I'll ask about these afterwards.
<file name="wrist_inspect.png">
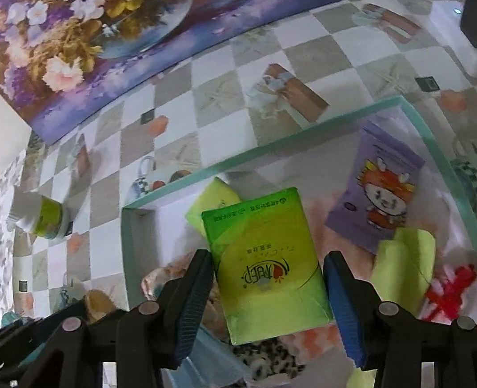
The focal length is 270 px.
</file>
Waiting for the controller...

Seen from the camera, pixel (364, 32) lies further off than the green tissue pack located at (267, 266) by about six inches.
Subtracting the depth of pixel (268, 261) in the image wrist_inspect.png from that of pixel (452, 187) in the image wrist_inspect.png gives two inches.
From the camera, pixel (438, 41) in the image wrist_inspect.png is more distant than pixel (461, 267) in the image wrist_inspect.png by three inches.
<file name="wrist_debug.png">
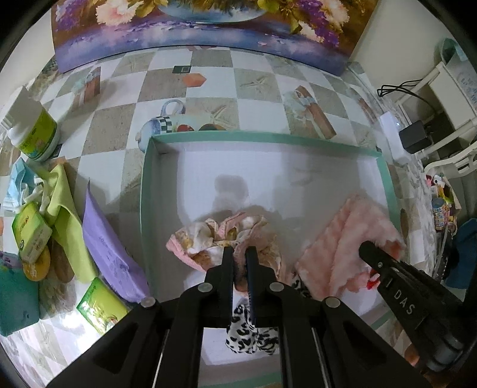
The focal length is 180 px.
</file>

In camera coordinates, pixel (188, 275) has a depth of six inches.
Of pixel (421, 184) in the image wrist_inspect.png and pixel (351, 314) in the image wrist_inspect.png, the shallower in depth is pixel (351, 314) in the image wrist_inspect.png.
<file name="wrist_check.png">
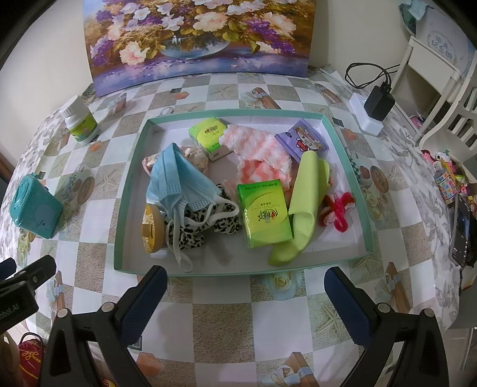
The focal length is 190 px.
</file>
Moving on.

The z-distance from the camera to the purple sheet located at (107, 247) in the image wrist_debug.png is four inches.
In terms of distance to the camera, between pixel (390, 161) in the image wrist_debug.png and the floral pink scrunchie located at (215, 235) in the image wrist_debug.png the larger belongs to pixel (390, 161) in the image wrist_debug.png.
